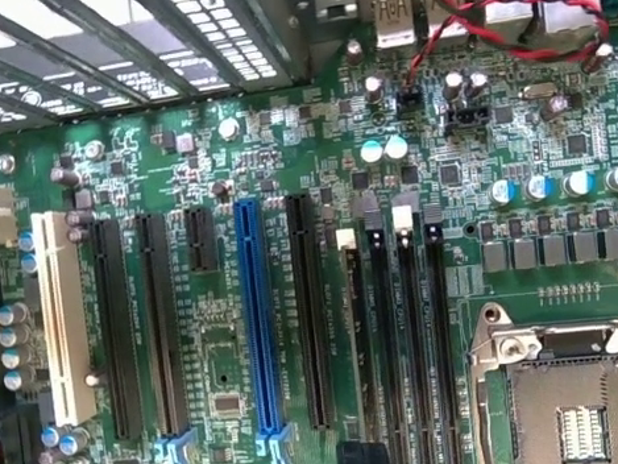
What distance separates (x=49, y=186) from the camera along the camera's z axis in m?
0.22

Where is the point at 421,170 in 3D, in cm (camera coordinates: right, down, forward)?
(4.3, -2.3, 19.8)

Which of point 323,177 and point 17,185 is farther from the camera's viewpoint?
point 17,185

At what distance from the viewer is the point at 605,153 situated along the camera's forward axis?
0.612 feet

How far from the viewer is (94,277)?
0.682 feet

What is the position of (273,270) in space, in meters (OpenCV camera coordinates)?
(-0.014, 0.016, 0.207)

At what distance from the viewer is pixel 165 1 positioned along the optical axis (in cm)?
13.2

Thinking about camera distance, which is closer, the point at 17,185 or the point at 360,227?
the point at 360,227

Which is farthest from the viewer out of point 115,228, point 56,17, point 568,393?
point 115,228

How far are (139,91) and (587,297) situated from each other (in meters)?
0.18

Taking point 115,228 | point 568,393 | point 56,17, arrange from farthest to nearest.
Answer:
point 115,228, point 568,393, point 56,17

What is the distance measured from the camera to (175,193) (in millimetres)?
215

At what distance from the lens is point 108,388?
0.21 m

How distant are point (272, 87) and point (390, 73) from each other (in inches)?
1.83

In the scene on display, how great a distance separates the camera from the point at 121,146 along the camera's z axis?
0.22 meters

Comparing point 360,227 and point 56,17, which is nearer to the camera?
point 56,17

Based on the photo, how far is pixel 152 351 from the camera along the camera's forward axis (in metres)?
0.20

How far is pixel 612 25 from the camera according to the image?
0.19 m

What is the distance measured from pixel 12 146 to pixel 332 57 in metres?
0.14

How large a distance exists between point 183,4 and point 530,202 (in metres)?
0.14

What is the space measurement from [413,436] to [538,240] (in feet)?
0.29

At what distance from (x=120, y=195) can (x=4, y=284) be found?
67 mm

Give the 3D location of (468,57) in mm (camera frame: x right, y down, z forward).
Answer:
(60, -65, 195)
